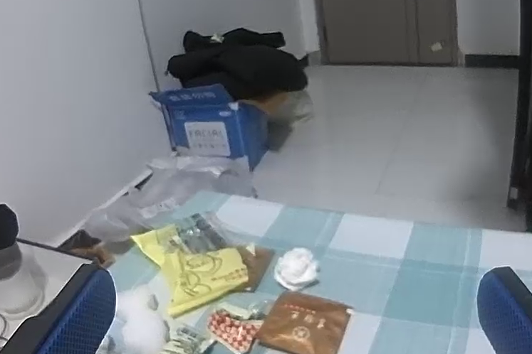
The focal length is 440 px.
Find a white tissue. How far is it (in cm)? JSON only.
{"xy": [296, 269], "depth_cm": 36.5}
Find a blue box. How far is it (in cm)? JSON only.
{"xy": [206, 121], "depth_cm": 143.5}
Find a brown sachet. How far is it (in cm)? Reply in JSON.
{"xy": [308, 327], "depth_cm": 31.9}
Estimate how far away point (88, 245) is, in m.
1.123
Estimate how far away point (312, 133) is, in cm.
176.2
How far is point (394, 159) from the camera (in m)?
1.461
